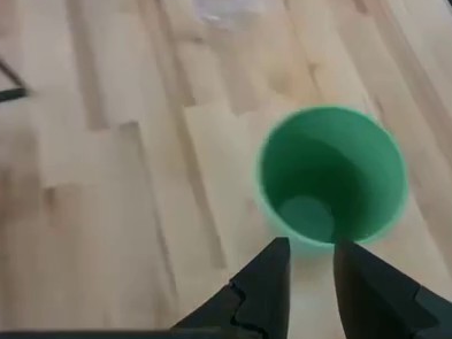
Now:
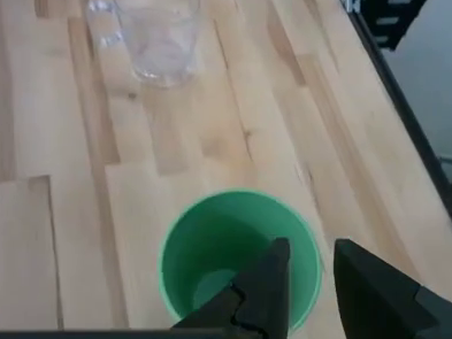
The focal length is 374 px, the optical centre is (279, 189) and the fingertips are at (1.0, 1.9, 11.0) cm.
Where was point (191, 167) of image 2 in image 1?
[262, 103]
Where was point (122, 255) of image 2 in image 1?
[209, 189]
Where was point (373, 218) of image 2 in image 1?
[446, 144]
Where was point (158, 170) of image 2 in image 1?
[232, 109]
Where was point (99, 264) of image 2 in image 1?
[190, 199]
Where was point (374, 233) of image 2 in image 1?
[449, 160]
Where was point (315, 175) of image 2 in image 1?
[384, 103]
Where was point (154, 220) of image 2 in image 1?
[234, 155]
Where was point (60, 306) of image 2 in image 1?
[161, 236]
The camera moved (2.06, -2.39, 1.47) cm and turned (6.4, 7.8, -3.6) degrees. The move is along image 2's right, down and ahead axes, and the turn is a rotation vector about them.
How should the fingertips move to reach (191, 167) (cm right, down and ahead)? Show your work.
Match in image 1: (262, 103)
Lens distortion: small
With the camera's turn undone = (262, 103) rotated by (-6.4, -7.8, 3.6) degrees = (215, 143)
Disparity in x = 215 - 191 = 24 px
Pixels from centre = 215 - 279 = -64 px
Depth = (focal length * move right - pixels from centre * move ahead) / disparity = (374 * 2.06 - (-64) * 1.47) / 24 = (770.44 - (-94.08)) / 24 = 864.52 / 24 = 36.0 cm
Right of the camera = (x - centre x) * depth / focal length = (191 - 279) * 36.0 / 374 = -8.5 cm
Down from the camera = (y - centre y) * depth / focal length = (167 - 189) * 36.0 / 374 = -2.1 cm
From the fingertips = (right, down, depth) - fingertips = (-8.5, -2.1, 36.0) - (1.0, 1.9, 11.0) = (-9.5, -4.0, 25.0) cm
Would closing now pinch that exact spot? no
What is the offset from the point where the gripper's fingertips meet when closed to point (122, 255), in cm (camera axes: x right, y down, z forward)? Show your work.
Match in image 1: (209, 189)
Lens distortion: small
With the camera's turn undone = (209, 189) rotated by (-6.4, -7.8, 3.6) degrees = (153, 226)
Disparity in x = 153 - 122 = 31 px
Pixels from centre = 153 - 279 = -126 px
Depth = (focal length * move right - pixels from centre * move ahead) / disparity = (374 * 2.06 - (-126) * 1.47) / 31 = (770.44 - (-185.22)) / 31 = 955.66 / 31 = 30.8 cm
Right of the camera = (x - centre x) * depth / focal length = (122 - 279) * 30.8 / 374 = -12.9 cm
Down from the camera = (y - centre y) * depth / focal length = (255 - 189) * 30.8 / 374 = 5.4 cm
From the fingertips = (right, down, depth) - fingertips = (-12.9, 5.4, 30.8) - (1.0, 1.9, 11.0) = (-13.9, 3.5, 19.8) cm
Would closing now pinch that exact spot? no
